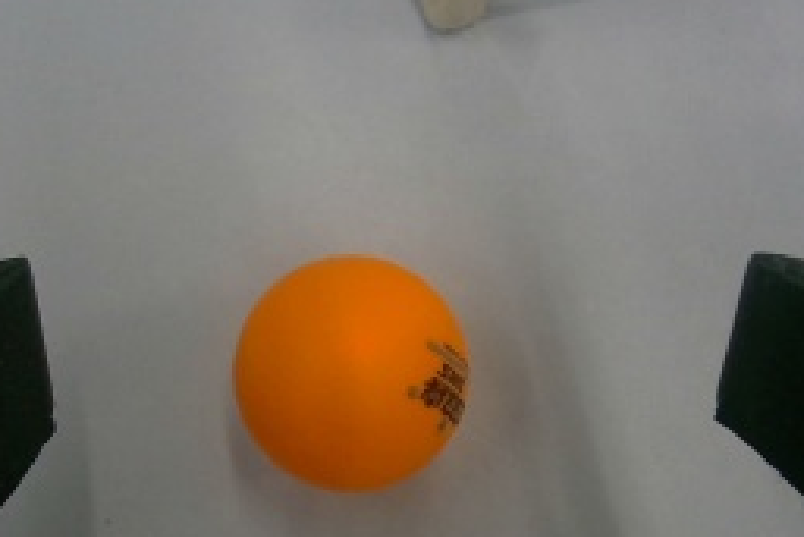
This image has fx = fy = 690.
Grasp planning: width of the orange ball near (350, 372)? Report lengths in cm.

roughly 3.7 centimetres

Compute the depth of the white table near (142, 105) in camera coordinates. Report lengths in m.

roughly 0.157 metres

